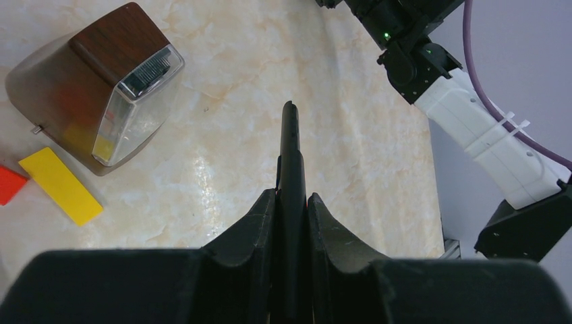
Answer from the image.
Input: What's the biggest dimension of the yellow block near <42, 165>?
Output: Estimated 7.5 centimetres.
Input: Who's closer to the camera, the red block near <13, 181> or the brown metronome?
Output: The brown metronome is nearer.
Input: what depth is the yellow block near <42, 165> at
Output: Maybe 25.6 centimetres.
